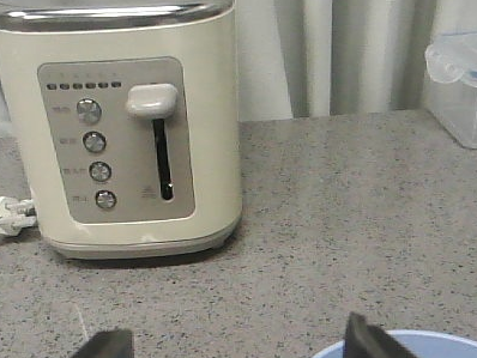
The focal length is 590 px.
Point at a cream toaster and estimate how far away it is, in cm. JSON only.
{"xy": [116, 56], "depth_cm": 33.3}
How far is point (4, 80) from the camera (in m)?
0.353
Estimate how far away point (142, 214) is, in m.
0.393
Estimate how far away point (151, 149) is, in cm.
36.6
